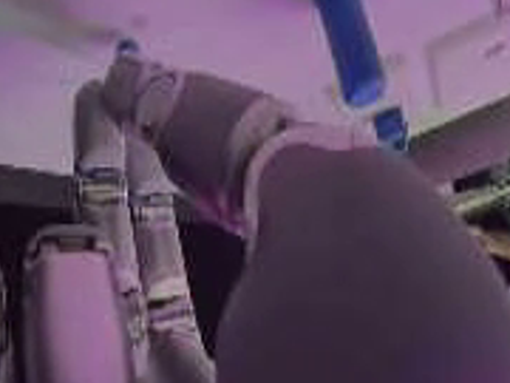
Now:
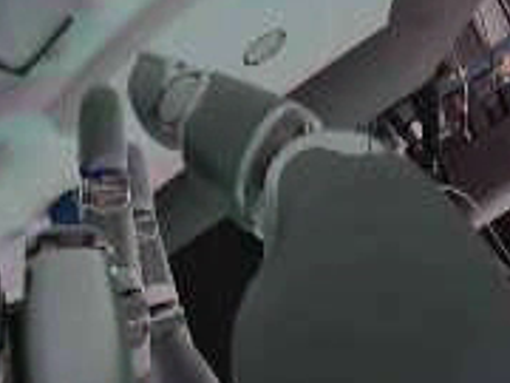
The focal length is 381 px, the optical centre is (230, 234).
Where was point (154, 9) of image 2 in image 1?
out of view
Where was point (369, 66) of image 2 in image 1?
out of view
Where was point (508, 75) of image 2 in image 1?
out of view
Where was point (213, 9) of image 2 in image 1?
out of view
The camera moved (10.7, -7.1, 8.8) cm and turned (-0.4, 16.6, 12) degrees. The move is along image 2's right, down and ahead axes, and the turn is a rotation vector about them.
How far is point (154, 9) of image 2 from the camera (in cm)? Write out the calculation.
Match in image 1: out of view, so can't triangulate
Depth by eye ≈ 11.3 cm
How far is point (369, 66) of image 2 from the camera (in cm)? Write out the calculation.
Match in image 1: out of view, so can't triangulate
Depth by eye ≈ 32.0 cm
